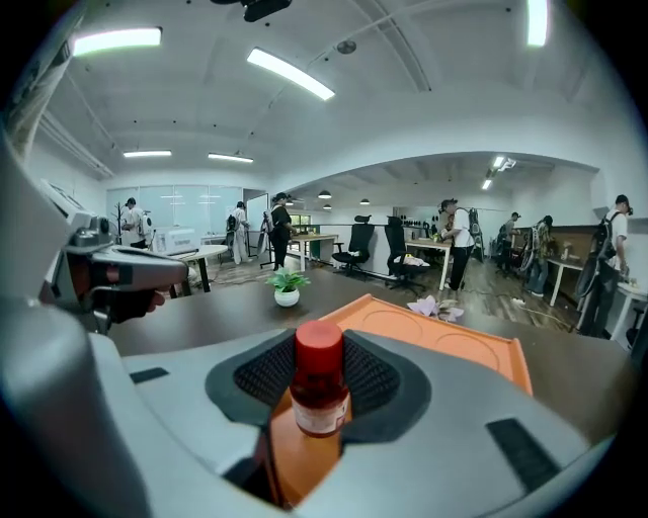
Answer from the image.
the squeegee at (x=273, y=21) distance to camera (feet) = squeegee not visible
